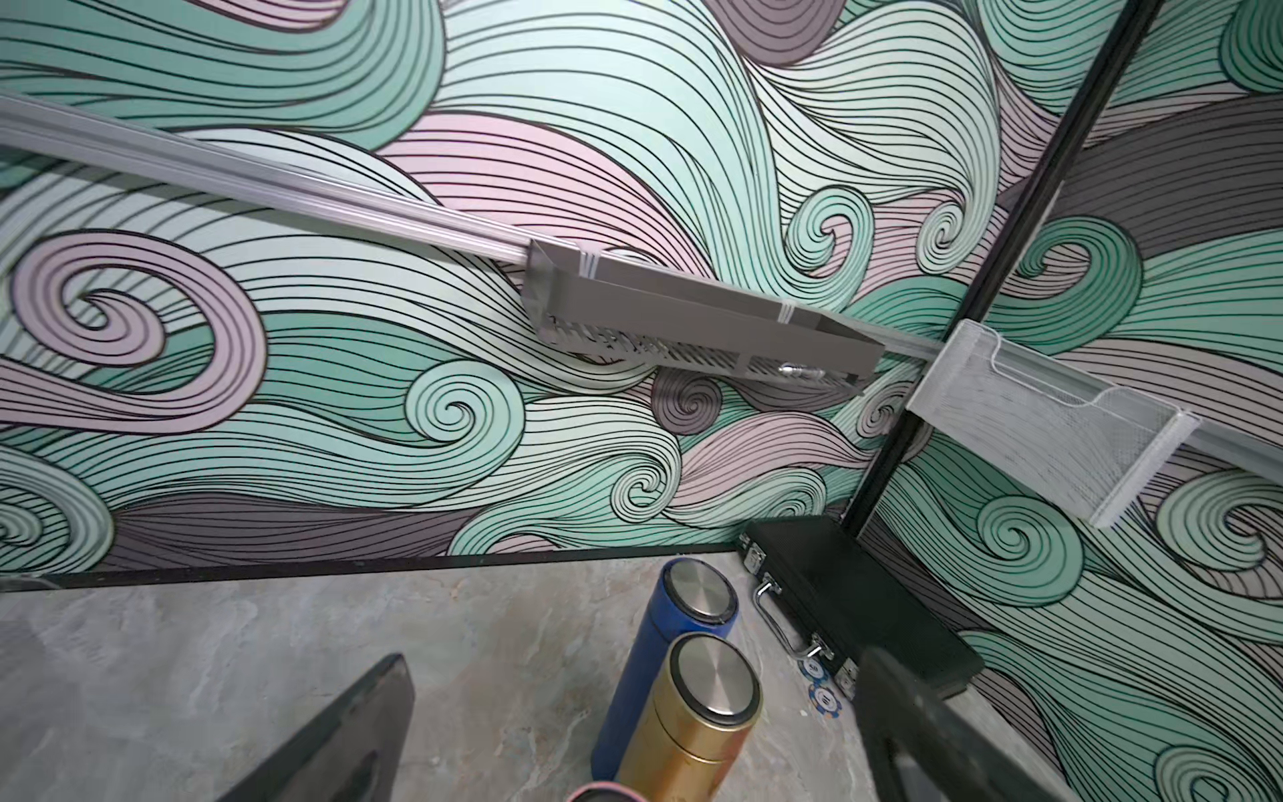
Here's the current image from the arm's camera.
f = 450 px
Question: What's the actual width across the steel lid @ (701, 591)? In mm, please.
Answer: 58 millimetres

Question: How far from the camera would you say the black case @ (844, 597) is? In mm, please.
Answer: 643 millimetres

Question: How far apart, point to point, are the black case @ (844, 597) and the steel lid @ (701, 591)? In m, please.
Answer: 0.415 metres

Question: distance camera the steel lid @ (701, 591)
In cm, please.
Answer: 33.8 centimetres

